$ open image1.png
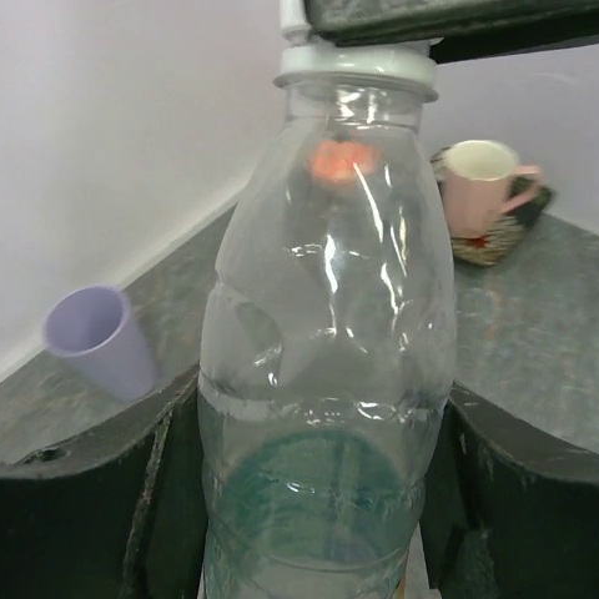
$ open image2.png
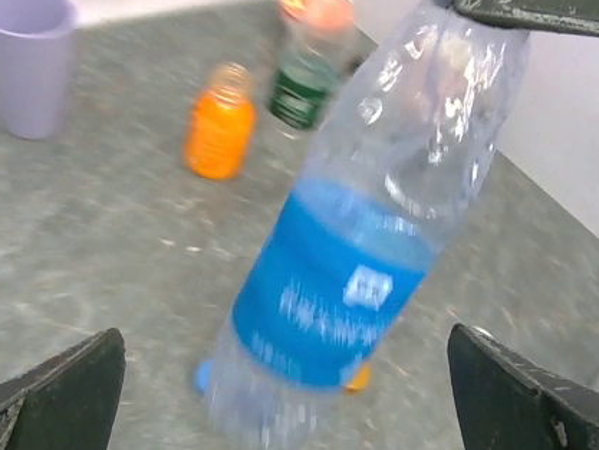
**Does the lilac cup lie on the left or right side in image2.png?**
left

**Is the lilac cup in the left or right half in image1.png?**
left

